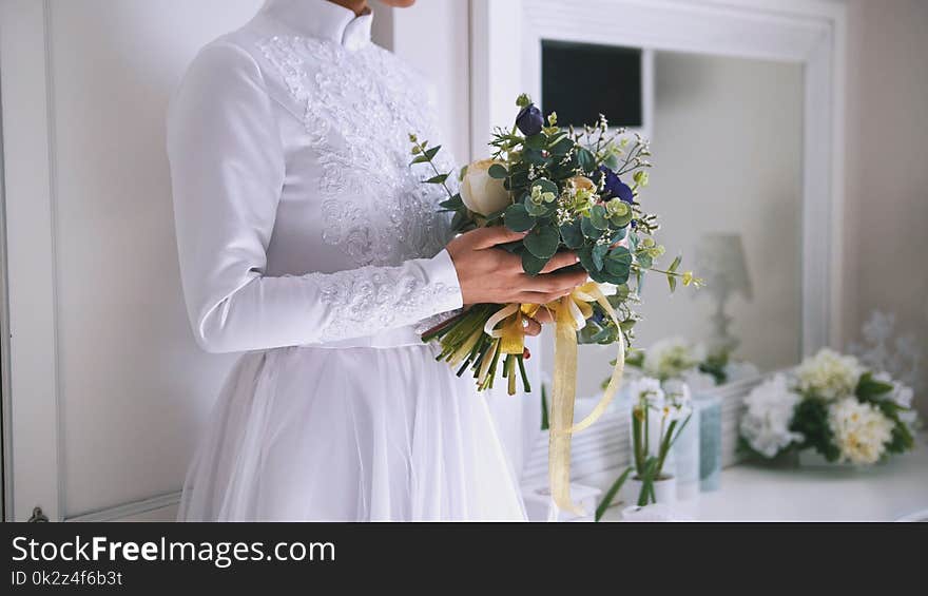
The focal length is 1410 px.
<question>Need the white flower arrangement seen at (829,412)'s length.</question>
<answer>0.29m end to end.</answer>
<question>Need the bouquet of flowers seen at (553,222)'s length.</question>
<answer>0.42m end to end.</answer>
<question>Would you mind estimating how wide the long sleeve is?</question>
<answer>Around 0.16m, I'd say.</answer>
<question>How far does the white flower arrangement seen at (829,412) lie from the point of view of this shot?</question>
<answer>Approximately 2.38m.</answer>
